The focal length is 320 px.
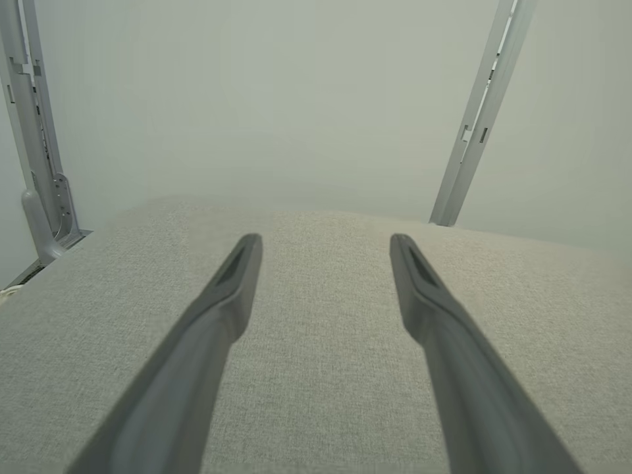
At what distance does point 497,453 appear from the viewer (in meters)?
0.052

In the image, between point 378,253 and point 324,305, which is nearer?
point 324,305

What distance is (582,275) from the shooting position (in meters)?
0.436

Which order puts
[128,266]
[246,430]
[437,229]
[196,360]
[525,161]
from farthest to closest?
[525,161] > [437,229] > [128,266] > [246,430] > [196,360]

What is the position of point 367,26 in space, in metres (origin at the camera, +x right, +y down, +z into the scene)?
(0.106, -0.434, 0.637)

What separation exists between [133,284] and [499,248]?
481mm

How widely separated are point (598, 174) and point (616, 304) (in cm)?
58.0

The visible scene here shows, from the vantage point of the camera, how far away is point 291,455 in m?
0.203

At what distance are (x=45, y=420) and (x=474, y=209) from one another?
0.892 m

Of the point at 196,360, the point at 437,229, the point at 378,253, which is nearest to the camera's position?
the point at 196,360

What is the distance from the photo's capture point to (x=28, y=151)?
680 millimetres

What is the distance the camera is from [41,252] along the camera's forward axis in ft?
2.445

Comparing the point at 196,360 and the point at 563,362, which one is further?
the point at 563,362

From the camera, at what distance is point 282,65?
0.676 meters

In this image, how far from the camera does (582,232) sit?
2.812ft

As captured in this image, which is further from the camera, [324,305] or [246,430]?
[324,305]

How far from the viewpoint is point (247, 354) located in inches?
10.07

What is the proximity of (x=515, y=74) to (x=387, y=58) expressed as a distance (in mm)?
288

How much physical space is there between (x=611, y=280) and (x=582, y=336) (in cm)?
18.8

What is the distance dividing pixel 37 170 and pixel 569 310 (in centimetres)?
103.0

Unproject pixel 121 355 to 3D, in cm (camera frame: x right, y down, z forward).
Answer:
(-14.9, 9.0, 24.3)

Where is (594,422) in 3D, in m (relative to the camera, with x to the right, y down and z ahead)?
(0.217, 0.145, 0.242)

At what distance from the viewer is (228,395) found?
227 millimetres
